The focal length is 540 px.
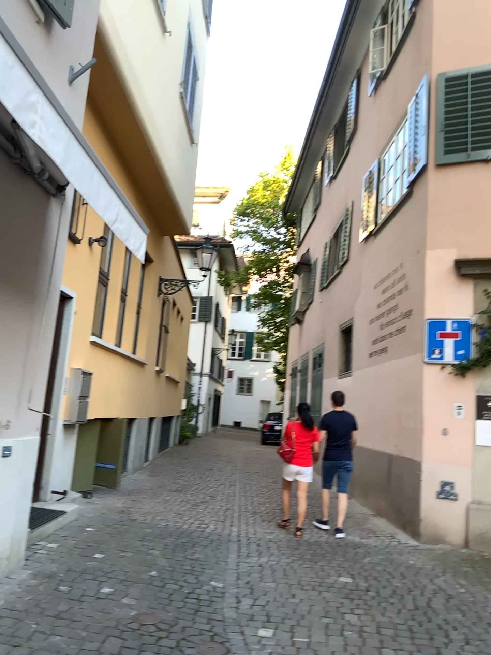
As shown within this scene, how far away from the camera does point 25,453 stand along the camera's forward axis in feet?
13.7

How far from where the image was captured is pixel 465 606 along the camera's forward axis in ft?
14.4

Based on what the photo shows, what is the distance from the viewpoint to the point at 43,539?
4805 mm

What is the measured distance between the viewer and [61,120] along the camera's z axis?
247 centimetres

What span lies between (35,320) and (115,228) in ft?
3.39

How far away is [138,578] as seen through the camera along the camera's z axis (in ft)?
13.9

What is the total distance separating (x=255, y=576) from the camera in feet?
15.1

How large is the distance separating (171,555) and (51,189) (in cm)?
332

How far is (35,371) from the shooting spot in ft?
13.8

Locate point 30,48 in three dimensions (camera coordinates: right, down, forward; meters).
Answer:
(-1.54, -1.96, 3.93)

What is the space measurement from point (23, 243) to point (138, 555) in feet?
9.29

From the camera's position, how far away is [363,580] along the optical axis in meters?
4.74

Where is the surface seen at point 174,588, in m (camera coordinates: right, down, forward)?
(-0.54, 2.04, 4.14)

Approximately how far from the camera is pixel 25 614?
11.0 feet

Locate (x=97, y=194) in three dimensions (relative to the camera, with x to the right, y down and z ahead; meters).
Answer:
(-0.85, -0.73, 3.14)
